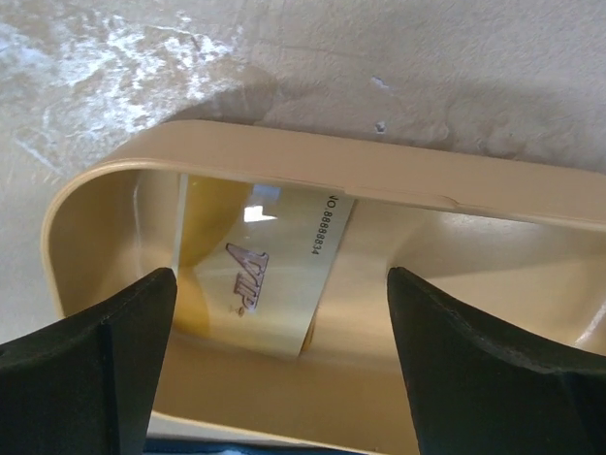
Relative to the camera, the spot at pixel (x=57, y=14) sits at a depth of 5 inches.
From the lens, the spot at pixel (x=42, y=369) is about 3 inches away.
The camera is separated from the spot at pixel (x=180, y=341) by 7 inches.
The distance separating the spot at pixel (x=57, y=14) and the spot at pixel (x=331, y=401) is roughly 6 inches.
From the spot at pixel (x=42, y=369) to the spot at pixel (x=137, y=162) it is 2 inches.
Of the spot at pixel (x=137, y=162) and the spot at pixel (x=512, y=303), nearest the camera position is the spot at pixel (x=137, y=162).
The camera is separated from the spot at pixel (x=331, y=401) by 6 inches.
